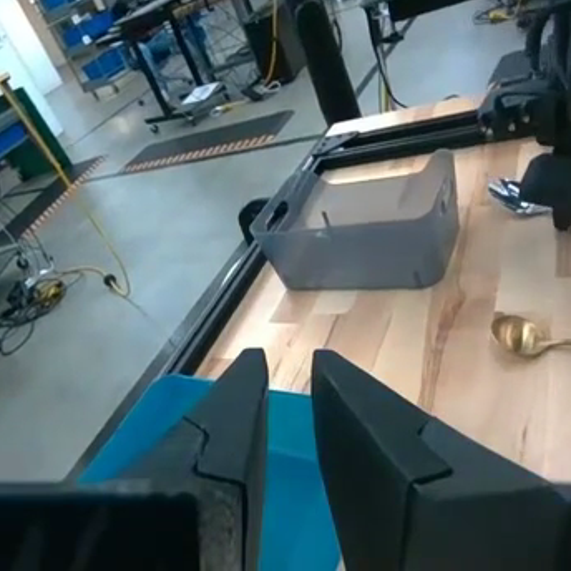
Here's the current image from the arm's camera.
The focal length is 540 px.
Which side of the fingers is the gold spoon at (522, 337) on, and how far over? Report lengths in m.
0.207 metres to the right
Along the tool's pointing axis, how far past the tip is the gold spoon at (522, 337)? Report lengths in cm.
27.8 centimetres
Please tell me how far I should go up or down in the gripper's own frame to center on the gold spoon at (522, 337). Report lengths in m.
0.130 metres down
